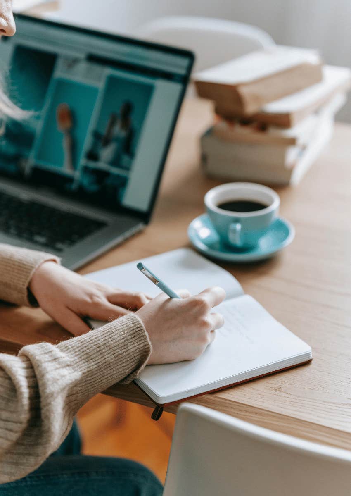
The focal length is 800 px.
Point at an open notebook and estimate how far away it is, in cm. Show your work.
Pixel: (230, 344)
Edges: (109, 268), (274, 371)
Apparent span = √((274 - 109)² + (371 - 268)²) = 195 px
Physical span ≈ 23.1 cm
Distance from the camera = focal length · physical span / apparent span = 800 · 23.1 / 195 = 94.8 cm
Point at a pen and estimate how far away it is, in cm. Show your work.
Pixel: (157, 281)
Edges: (136, 263), (179, 297)
Apparent span = √((179 - 136)² + (297 - 263)²) = 55 px
Physical span ≈ 6.5 cm
Distance from the camera = focal length · physical span / apparent span = 800 · 6.5 / 55 = 94.5 cm
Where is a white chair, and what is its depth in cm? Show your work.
Pixel: (207, 37)
Edges: (137, 30), (274, 44)
Apparent span = √((274 - 137)² + (44 - 30)²) = 138 px
Physical span ≈ 33.2 cm
Distance from the camera = focal length · physical span / apparent span = 800 · 33.2 / 138 = 192.5 cm
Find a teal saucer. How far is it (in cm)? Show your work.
Pixel: (233, 254)
Edges: (189, 238), (291, 241)
Apparent span = √((291 - 189)² + (241 - 238)²) = 102 px
Physical span ≈ 14.9 cm
Distance from the camera = focal length · physical span / apparent span = 800 · 14.9 / 102 = 116.9 cm
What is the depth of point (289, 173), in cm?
134.8
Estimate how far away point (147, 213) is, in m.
1.24
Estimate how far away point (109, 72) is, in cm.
127.4
